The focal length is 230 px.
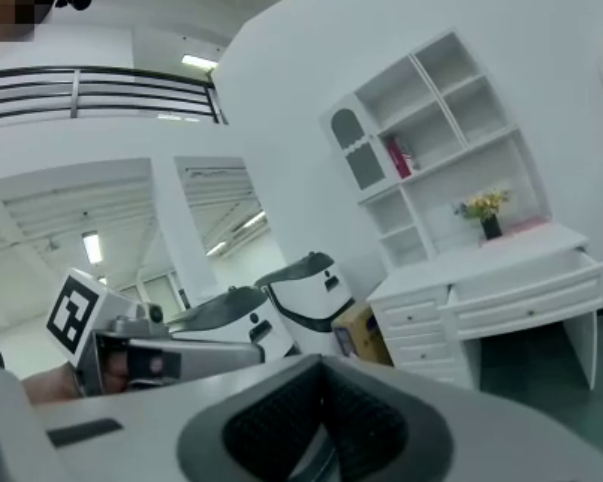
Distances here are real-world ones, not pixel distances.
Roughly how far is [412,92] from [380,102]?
0.227 meters

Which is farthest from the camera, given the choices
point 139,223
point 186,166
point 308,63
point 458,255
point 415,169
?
point 139,223

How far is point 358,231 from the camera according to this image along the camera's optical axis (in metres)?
1.722

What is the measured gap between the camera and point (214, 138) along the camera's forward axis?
2.229m

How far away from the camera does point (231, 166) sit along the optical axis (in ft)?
8.235

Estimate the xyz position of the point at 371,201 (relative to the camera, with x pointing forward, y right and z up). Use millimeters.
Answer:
(1392, 447, 258)

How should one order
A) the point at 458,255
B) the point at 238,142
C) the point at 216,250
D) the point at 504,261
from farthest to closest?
the point at 216,250 → the point at 238,142 → the point at 458,255 → the point at 504,261

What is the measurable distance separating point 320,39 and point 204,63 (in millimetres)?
3912

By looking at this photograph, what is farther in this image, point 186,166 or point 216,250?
point 216,250

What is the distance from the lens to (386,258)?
1384 mm

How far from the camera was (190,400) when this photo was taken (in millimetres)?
67

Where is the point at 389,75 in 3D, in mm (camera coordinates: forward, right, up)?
(1148, 513, 1026)

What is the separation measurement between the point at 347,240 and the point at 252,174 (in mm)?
1283

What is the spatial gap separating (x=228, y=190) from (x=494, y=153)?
3500 millimetres

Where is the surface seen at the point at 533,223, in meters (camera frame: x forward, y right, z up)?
(0.841, 1.223, 0.105)

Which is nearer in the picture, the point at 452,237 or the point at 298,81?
the point at 452,237

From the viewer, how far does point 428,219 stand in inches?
53.38

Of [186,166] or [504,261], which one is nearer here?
[504,261]

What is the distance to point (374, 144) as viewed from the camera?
48.88 inches

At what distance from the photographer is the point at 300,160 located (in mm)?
1934

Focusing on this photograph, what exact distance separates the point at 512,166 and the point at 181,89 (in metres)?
3.337

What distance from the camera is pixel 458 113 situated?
1.075 meters

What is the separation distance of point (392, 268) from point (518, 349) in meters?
1.001
